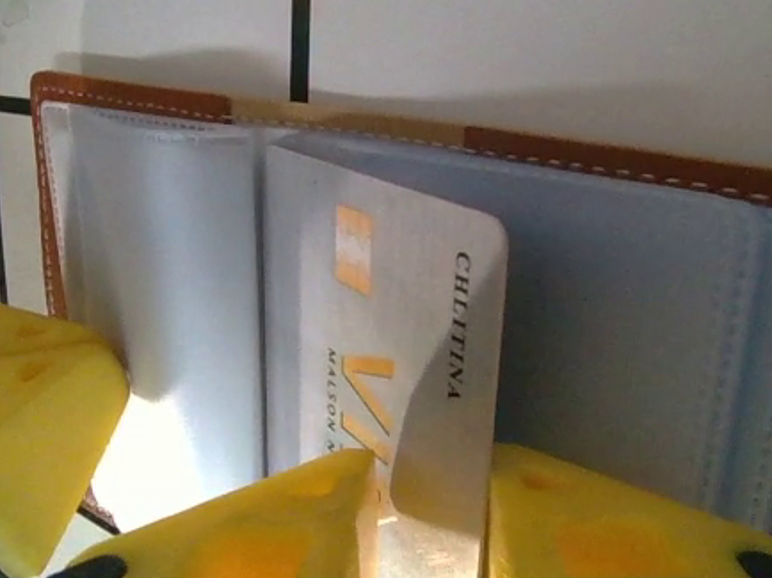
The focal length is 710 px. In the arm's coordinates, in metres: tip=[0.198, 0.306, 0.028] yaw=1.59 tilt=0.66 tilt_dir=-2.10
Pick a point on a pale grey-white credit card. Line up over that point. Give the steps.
Pale grey-white credit card: at (383, 274)
Where the gripper would land: (424, 483)
Gap right in the picture: about -0.006 m
Gap up in the picture: about 0.027 m
Picture right, in the arm's axes = (cos(yaw), sin(yaw)) = (cos(1.59), sin(1.59)) = (-0.019, 1.000)
Picture up, in the arm's axes = (-sin(yaw), cos(yaw)) = (-1.000, -0.019)
Move = gap right * picture right + gap up * picture up = -0.006 * (-0.019, 1.000) + 0.027 * (-1.000, -0.019) = (-0.027, -0.007) m
New position = tip + move = (0.198, 0.306) + (-0.027, -0.007) = (0.171, 0.299) m
Distance to move = sqrt((-0.027)^2 + (-0.007)^2) = 0.028 m
Lined up before the move (within 0.02 m)? 0.028 >= 0.02, so no
